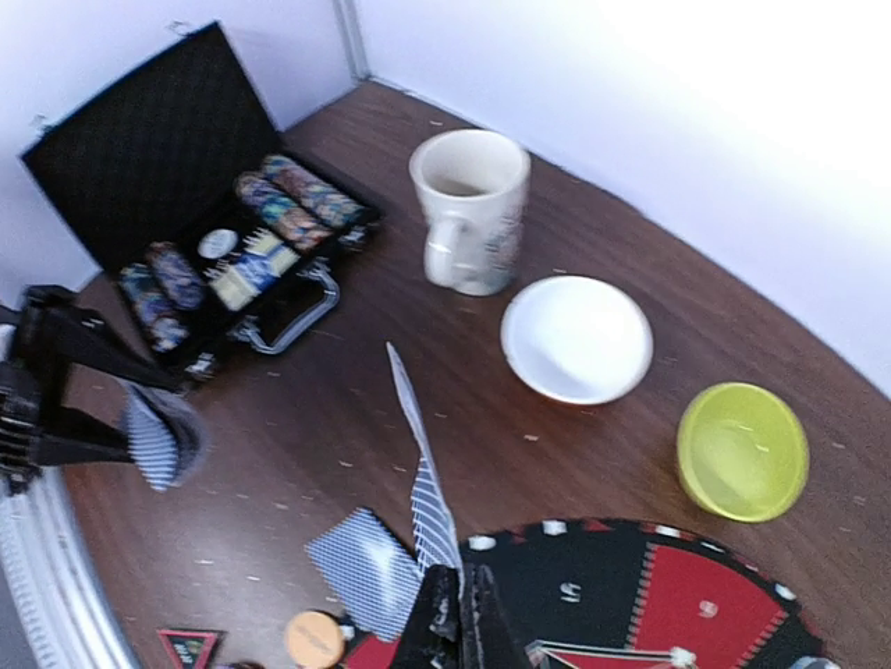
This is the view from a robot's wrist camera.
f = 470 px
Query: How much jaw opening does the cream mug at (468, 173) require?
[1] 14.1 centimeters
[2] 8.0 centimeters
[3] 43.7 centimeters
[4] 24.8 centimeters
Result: [2]
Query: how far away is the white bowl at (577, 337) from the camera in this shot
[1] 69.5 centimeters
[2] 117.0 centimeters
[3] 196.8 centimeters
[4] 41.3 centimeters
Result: [4]
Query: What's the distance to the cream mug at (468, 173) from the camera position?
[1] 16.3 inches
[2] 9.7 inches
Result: [1]
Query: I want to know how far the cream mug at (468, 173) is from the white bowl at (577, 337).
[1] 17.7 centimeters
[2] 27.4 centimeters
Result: [1]
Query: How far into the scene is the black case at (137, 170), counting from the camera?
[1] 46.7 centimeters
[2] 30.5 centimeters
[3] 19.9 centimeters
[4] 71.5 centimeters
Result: [1]
